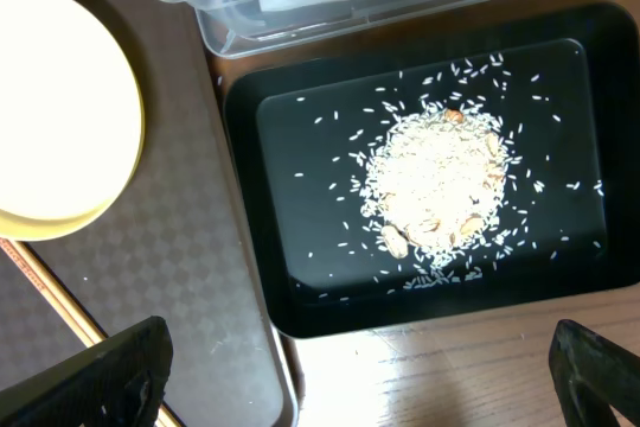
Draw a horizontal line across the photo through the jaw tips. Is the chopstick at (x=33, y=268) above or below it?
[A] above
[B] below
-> [A]
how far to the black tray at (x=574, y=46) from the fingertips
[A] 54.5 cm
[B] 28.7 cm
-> [B]
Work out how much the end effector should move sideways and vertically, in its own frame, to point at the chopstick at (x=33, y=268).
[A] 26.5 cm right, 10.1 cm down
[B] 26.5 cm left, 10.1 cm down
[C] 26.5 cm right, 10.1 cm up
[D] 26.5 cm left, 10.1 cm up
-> [B]
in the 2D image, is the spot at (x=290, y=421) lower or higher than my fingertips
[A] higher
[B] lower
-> [B]
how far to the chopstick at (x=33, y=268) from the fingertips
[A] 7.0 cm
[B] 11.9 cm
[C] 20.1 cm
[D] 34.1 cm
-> [D]
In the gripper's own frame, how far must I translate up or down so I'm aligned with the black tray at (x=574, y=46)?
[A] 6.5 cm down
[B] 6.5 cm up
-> [B]
